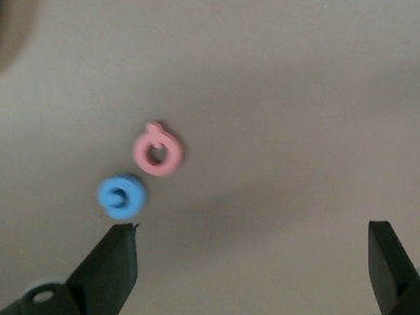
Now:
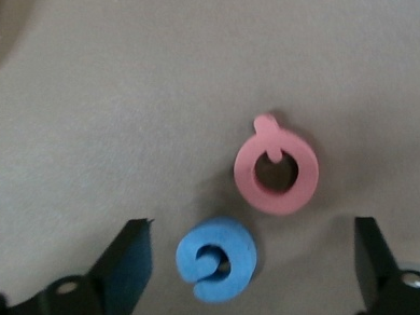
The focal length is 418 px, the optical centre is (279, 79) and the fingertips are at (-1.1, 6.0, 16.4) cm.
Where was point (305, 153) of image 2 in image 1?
[175, 145]
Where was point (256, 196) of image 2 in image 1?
[145, 165]
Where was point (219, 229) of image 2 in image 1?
[123, 181]
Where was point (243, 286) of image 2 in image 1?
[137, 212]
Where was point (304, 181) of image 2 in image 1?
[171, 160]
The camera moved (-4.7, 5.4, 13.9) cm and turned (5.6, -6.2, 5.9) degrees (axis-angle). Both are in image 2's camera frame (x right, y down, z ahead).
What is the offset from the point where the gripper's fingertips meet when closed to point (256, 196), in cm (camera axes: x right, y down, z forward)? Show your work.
In image 1: (145, 165)
Lens distortion: small
Corrected for the turn = (145, 165) rotated by (-5.6, 6.2, -5.9) degrees = (202, 217)
Parallax in x = 202 - 256 = -54 px
Pixels from centre = 202 - 279 = -77 px
Depth = (focal length * move right - pixels from centre * move ahead) / parallax = (418 * (-4.7) - (-77) * 13.9) / (-54) = (-1964.6 - (-1070.3)) / (-54) = -894.3 / (-54) = 16.6 cm
Right of the camera = (x - centre x) * depth / focal length = (256 - 279) * 16.6 / 418 = -0.9 cm
Down from the camera = (y - centre y) * depth / focal length = (196 - 79) * 16.6 / 418 = 4.6 cm
Offset = (right, down, depth) - fingertips = (-0.9, 4.6, 16.6) - (-1.1, 6.0, 16.4) = (0.2, -1.4, 0.2) cm
Would the fingertips close on that exact spot? maybe
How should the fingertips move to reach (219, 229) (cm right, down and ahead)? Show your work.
In image 1: (123, 181)
Lens distortion: small
Corrected for the turn = (123, 181) rotated by (-5.6, 6.2, -5.9) degrees = (182, 235)
Parallax in x = 182 - 219 = -37 px
Pixels from centre = 182 - 279 = -97 px
Depth = (focal length * move right - pixels from centre * move ahead) / parallax = (418 * (-4.7) - (-97) * 13.9) / (-37) = (-1964.6 - (-1348.3)) / (-37) = -616.3 / (-37) = 16.7 cm
Right of the camera = (x - centre x) * depth / focal length = (219 - 279) * 16.7 / 418 = -2.4 cm
Down from the camera = (y - centre y) * depth / focal length = (229 - 79) * 16.7 / 418 = 6.0 cm
Offset = (right, down, depth) - fingertips = (-2.4, 6.0, 16.7) - (-1.1, 6.0, 16.4) = (-1.3, 0.0, 0.3) cm
Would the fingertips close on that exact spot? yes
